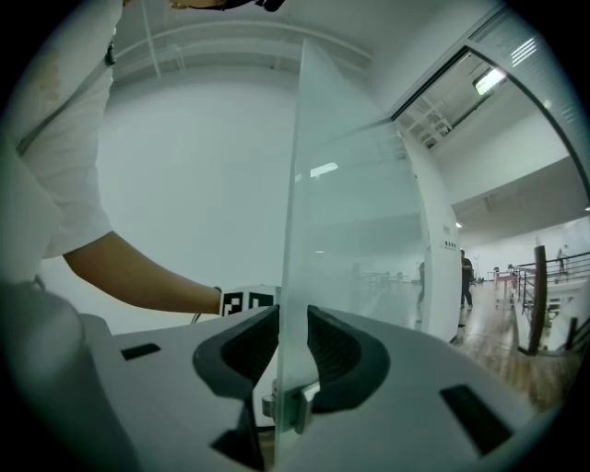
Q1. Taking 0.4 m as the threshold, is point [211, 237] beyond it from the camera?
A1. Yes.

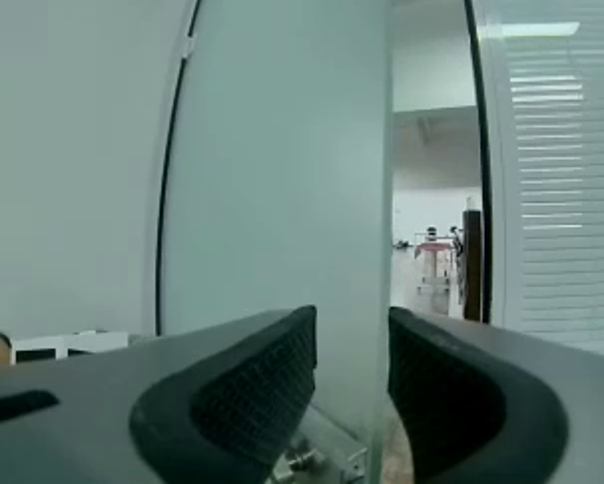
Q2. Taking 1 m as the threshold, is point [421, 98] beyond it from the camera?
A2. Yes.

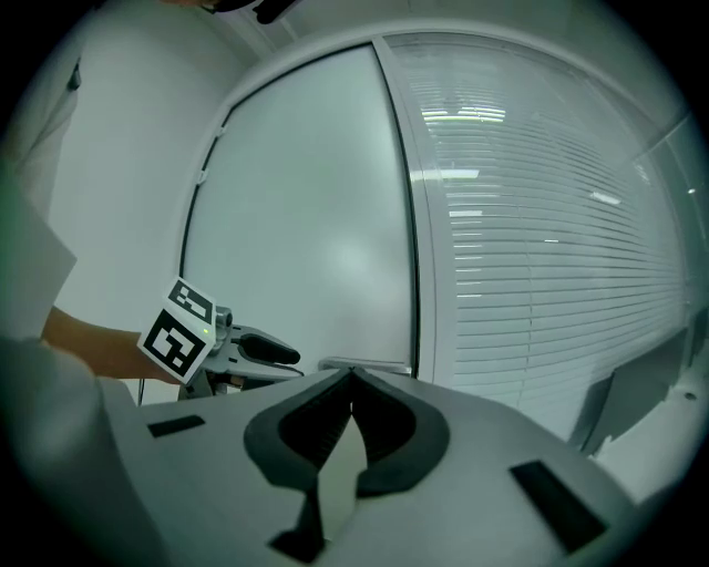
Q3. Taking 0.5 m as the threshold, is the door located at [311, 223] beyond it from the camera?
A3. No.

